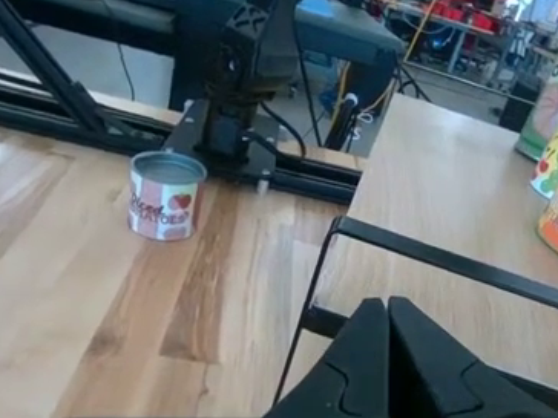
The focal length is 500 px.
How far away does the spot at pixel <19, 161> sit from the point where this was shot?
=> around 52.1cm
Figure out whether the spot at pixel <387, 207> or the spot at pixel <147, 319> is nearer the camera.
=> the spot at pixel <387, 207>
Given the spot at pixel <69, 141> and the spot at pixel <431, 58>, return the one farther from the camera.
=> the spot at pixel <431, 58>
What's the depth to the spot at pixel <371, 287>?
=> around 19.5cm
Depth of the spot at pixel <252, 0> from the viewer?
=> around 51.7cm
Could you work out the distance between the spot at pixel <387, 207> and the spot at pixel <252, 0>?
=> around 33.9cm
